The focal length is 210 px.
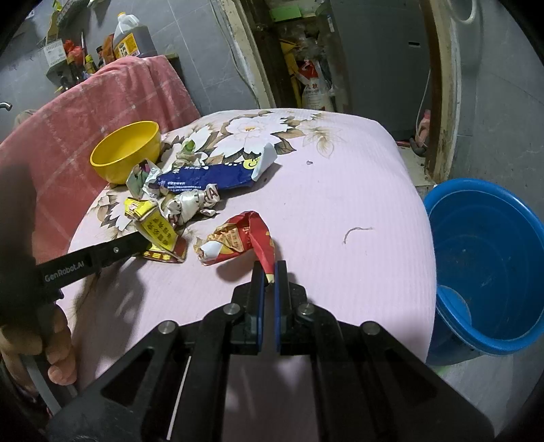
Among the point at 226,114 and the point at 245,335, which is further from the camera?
the point at 226,114

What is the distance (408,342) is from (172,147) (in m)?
0.416

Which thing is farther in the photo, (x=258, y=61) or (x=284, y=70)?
(x=284, y=70)

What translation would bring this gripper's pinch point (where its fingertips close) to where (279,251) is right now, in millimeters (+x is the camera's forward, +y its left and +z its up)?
(18, -7, 11)

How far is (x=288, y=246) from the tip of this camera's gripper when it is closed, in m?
0.028

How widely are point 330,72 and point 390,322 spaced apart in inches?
59.63

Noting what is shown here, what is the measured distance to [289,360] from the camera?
0.094m

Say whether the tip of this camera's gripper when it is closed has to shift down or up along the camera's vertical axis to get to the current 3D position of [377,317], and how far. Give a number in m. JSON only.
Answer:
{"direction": "down", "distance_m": 0.023}

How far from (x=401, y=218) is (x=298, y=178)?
102 millimetres

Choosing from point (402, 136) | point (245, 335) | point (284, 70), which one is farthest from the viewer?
point (284, 70)

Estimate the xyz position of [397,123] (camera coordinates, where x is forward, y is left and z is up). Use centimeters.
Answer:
(90.0, -70.6, 50.6)

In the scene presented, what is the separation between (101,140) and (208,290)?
40.3 cm

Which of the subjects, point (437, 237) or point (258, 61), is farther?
point (258, 61)

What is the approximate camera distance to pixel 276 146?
23.9 centimetres

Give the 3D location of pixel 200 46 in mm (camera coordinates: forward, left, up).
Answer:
(496, 224, 562)

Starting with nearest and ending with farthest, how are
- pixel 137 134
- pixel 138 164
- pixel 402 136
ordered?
pixel 138 164
pixel 137 134
pixel 402 136

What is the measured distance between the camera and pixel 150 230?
6.04 inches

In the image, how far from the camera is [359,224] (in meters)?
0.145

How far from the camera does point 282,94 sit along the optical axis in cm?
131.6

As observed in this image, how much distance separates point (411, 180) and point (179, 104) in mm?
617

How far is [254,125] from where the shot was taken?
0.889 ft

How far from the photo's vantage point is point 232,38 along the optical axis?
479mm

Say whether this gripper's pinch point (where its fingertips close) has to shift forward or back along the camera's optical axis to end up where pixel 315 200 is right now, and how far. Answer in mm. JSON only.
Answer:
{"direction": "forward", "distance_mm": 43}

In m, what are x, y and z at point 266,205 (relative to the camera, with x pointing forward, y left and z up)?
(0.184, 0.001, 0.009)

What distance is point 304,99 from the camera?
1390 millimetres

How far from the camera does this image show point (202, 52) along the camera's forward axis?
51.3 cm

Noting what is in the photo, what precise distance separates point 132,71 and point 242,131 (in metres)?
0.396
